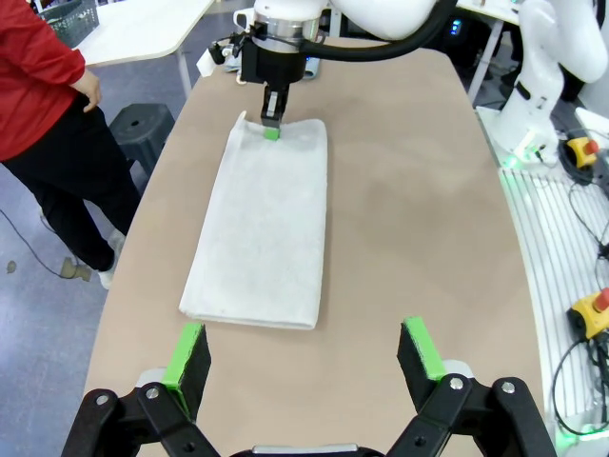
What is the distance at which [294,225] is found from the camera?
1.577ft

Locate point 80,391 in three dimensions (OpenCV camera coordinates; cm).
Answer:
(-91.4, 64.3, 110.2)

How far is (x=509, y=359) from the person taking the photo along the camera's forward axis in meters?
0.38

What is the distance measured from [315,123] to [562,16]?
56.2 centimetres

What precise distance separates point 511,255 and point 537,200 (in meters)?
0.37

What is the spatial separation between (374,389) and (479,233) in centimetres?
28.5

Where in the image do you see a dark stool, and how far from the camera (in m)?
(142, 123), 1.297 m

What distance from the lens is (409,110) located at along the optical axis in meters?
0.63

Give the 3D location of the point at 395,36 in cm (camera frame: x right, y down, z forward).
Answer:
(10.4, -22.5, 33.8)

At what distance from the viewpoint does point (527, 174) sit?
747mm

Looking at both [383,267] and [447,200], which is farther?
[447,200]

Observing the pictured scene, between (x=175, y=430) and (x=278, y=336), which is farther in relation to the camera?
(x=278, y=336)

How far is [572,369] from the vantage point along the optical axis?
0.49 meters

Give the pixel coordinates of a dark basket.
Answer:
(67,14)

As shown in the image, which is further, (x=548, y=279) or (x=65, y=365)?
(x=65, y=365)

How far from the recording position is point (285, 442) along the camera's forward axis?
1.085 ft

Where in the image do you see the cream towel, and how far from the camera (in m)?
(262,228), 0.476 m

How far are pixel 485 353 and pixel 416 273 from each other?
14.4 cm

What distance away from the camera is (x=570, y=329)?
0.54 meters

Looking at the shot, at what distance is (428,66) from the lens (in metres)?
0.74
